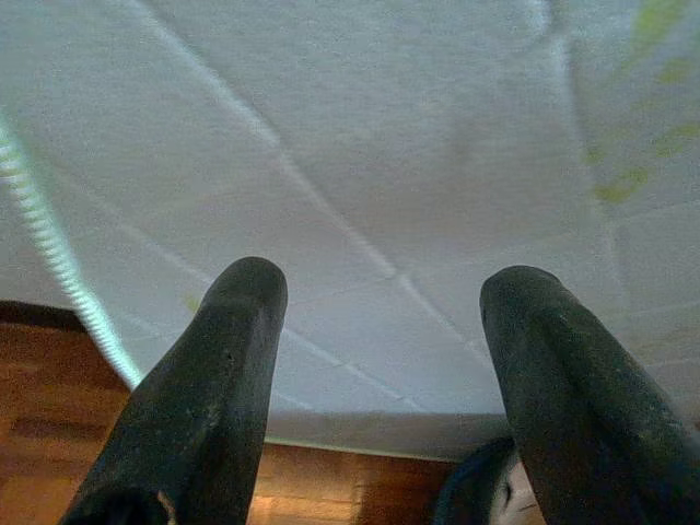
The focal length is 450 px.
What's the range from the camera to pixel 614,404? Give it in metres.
Around 0.060 metres.
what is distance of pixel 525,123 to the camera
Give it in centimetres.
Around 16.1 centimetres.
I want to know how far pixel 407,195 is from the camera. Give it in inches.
Around 7.8 inches.
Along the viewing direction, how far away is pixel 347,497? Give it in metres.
Around 0.672 metres.
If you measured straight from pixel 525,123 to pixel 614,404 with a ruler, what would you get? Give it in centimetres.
Around 12.6 centimetres.
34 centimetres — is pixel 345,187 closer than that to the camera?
Yes.
